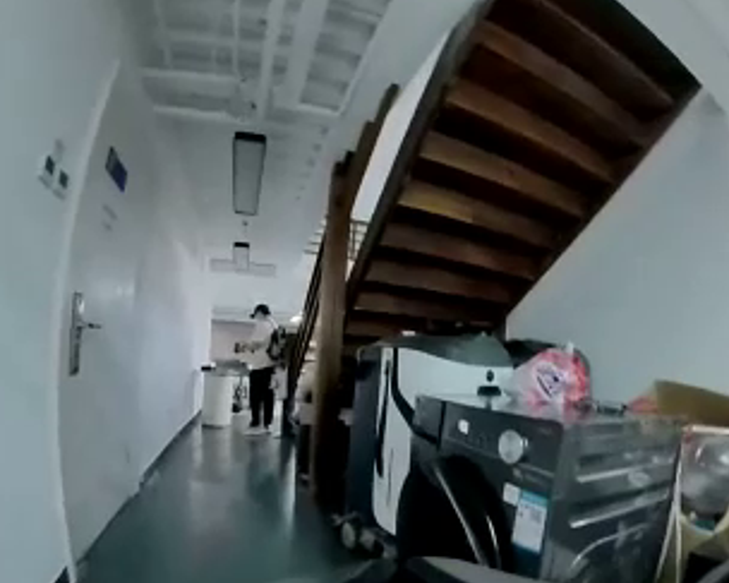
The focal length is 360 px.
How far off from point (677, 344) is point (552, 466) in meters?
1.587

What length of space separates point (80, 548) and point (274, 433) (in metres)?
3.237

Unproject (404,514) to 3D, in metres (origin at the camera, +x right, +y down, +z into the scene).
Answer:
(0.116, 0.676, 0.957)

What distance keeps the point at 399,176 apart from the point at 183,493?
2.390 meters

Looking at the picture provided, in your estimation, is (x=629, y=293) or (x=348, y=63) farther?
(x=348, y=63)

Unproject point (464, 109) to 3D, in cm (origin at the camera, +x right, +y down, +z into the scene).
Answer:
(43.1, -84.3, 160.2)

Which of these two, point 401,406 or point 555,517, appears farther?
point 401,406

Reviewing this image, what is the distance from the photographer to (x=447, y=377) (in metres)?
1.308

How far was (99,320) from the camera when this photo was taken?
1.574 metres

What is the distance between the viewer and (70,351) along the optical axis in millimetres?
1257

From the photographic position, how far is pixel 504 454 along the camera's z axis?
62.8cm

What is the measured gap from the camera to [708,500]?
798mm

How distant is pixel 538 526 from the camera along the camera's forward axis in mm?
519

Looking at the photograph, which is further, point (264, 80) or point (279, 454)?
point (279, 454)

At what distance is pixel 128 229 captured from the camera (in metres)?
1.918

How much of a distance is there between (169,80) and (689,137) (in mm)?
2751

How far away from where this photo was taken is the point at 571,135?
5.973 ft
